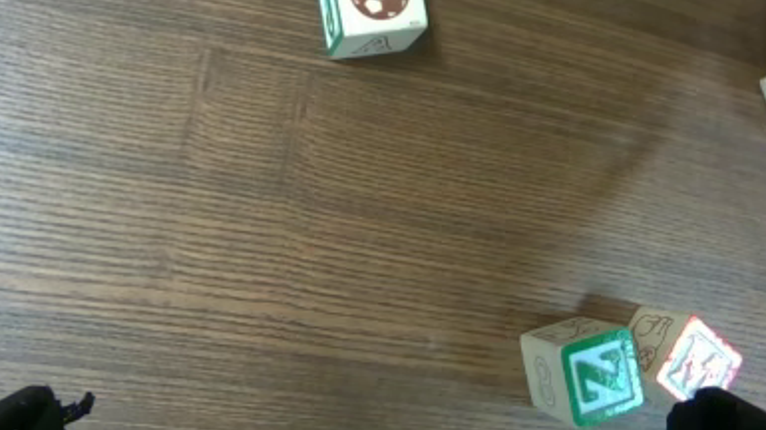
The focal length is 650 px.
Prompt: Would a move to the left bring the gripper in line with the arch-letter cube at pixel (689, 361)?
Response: No.

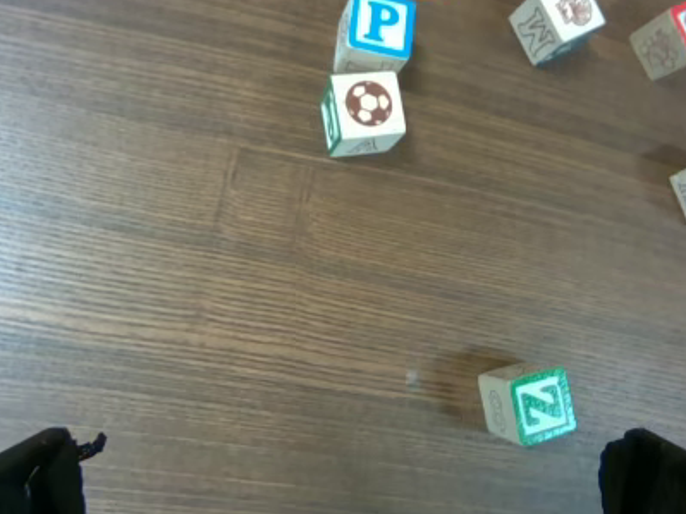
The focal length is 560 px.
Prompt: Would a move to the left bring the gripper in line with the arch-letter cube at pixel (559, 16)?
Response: No.

